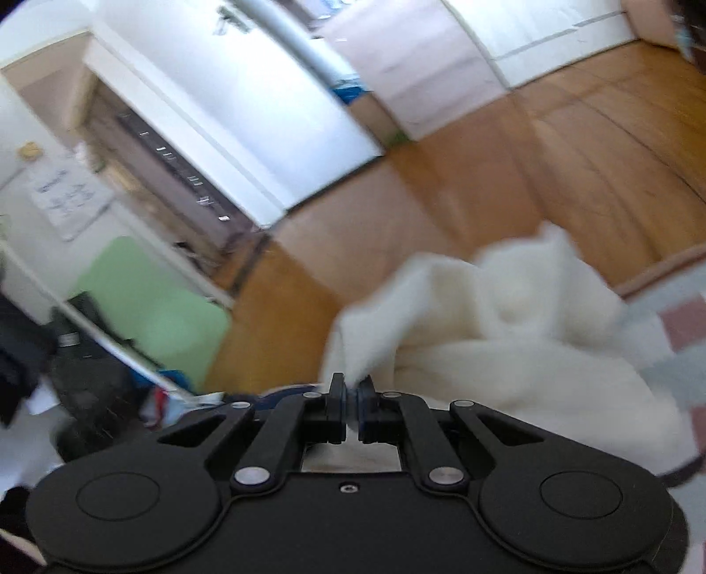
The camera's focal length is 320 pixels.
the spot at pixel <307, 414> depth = 0.090 metres.
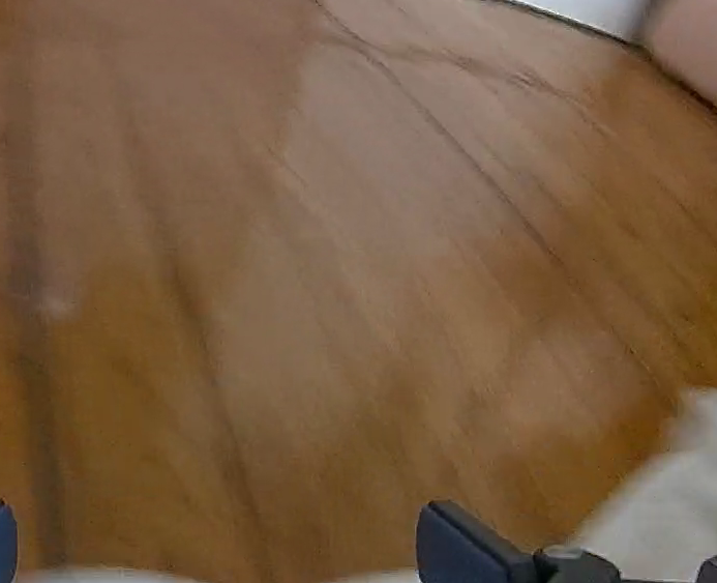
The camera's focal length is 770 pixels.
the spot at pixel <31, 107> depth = 0.442 metres.
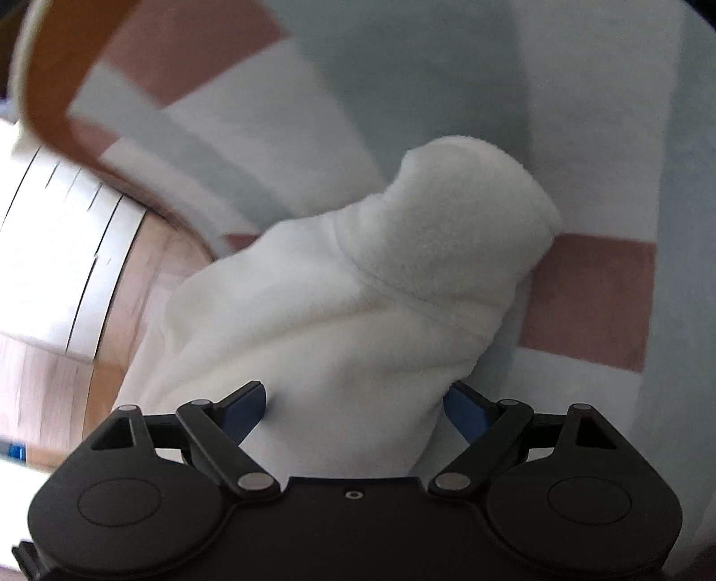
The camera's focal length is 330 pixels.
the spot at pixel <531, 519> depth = 0.044 metres.
